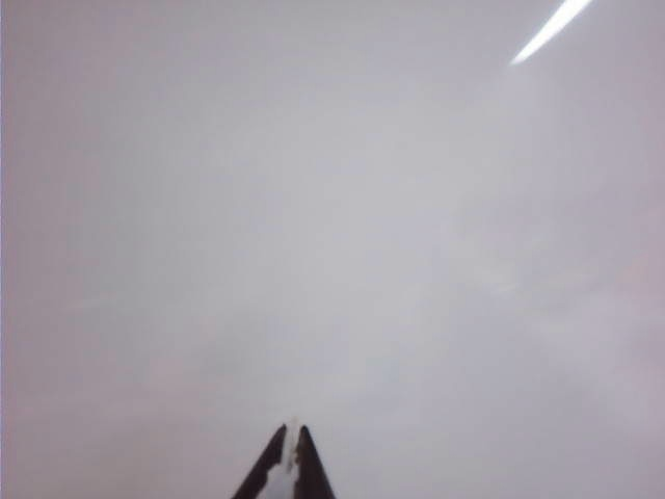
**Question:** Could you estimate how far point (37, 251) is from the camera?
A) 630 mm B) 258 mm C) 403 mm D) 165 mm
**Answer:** C)

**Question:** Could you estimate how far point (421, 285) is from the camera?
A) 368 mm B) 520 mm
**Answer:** A)

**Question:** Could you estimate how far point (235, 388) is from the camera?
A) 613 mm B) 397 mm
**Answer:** B)

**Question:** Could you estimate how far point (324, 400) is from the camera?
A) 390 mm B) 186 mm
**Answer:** A)

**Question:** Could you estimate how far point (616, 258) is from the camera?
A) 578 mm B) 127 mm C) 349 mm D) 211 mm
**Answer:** C)

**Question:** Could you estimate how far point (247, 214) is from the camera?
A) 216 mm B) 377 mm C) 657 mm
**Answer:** B)

